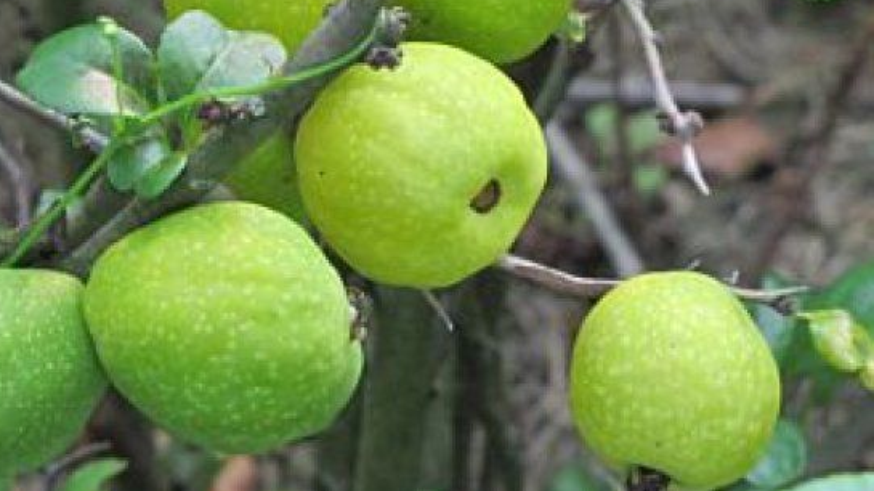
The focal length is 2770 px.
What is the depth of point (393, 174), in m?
0.452
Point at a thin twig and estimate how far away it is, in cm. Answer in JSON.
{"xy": [634, 5], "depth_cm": 43.0}
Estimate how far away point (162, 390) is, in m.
0.450
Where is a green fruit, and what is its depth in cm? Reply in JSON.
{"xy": [225, 328], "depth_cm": 44.6}
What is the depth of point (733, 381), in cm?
47.4
